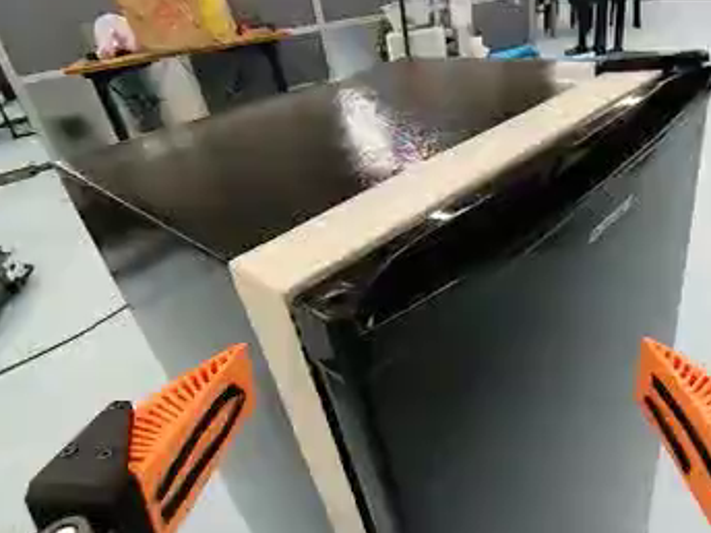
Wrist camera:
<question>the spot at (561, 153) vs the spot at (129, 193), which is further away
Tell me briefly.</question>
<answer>The spot at (129, 193) is more distant.</answer>
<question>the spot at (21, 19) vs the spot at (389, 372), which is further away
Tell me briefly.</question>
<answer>The spot at (21, 19) is more distant.</answer>
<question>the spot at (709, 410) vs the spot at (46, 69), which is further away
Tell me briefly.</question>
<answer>The spot at (46, 69) is more distant.</answer>
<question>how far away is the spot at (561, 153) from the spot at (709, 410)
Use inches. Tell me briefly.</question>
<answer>Best guess: 7.5 inches.</answer>
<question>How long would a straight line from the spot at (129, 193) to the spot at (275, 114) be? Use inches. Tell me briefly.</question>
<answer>About 6.6 inches, straight-line.</answer>
